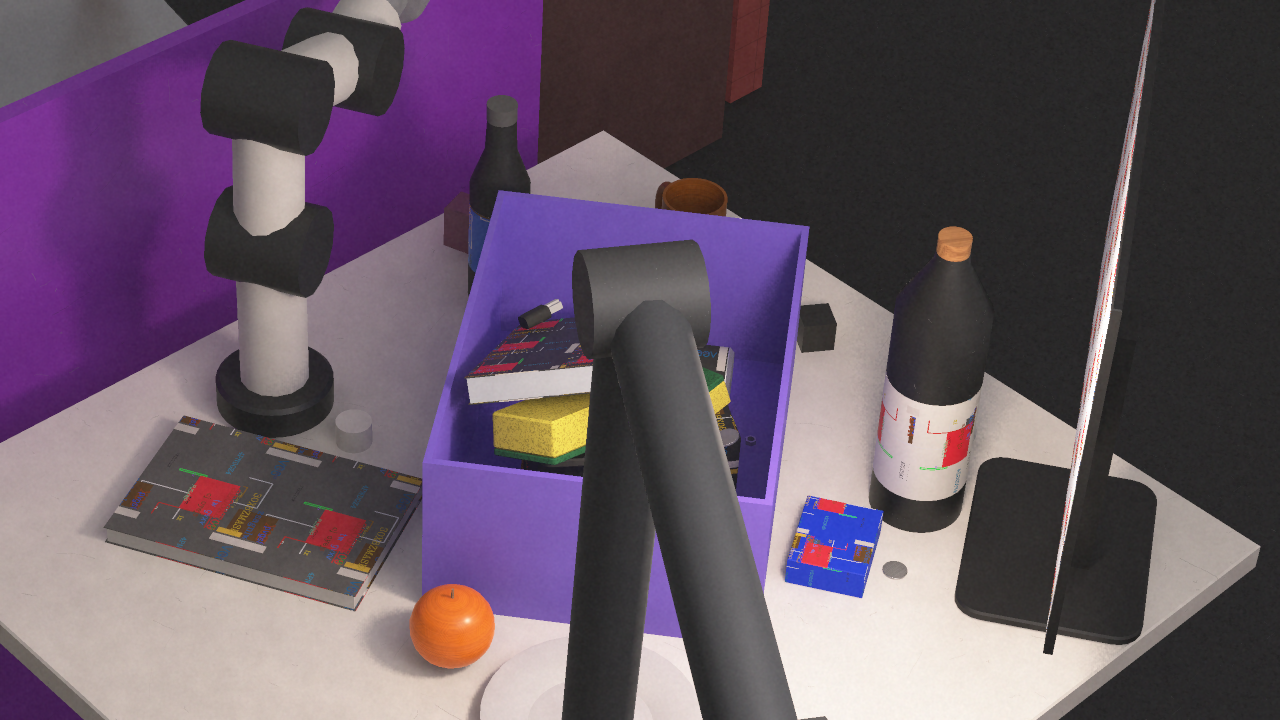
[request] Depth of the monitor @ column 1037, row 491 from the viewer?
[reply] 2.70m
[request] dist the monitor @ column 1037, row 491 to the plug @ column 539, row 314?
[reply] 0.50m
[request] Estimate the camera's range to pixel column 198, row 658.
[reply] 2.49m
